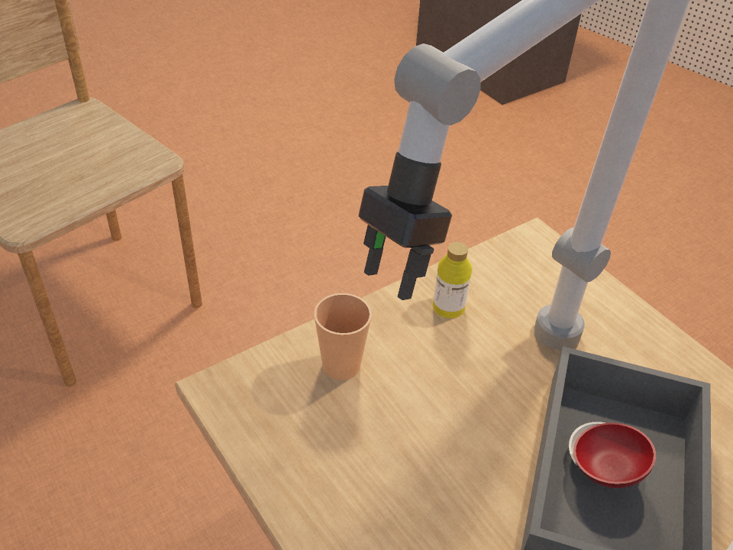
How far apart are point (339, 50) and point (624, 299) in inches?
85.93

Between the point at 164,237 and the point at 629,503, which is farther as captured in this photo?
the point at 164,237

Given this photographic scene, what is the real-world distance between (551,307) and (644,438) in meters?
0.245

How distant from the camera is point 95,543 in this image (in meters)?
1.595

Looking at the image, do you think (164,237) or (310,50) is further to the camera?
(310,50)

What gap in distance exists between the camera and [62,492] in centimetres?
167.7

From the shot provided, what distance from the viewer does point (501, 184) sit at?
2.547 meters

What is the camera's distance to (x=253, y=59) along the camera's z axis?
121.59 inches

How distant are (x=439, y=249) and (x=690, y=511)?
55.11 inches

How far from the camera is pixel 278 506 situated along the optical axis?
98.1 centimetres

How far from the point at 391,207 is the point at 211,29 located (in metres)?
2.771

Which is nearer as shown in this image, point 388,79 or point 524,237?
point 524,237

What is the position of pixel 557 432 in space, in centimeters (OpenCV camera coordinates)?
(26.3, 21.8, 107.6)

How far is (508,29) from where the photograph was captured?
72.2 cm

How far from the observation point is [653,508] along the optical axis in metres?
0.996

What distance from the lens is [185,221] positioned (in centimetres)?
188.5

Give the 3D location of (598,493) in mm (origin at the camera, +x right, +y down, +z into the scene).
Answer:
(300, 282, 1009)
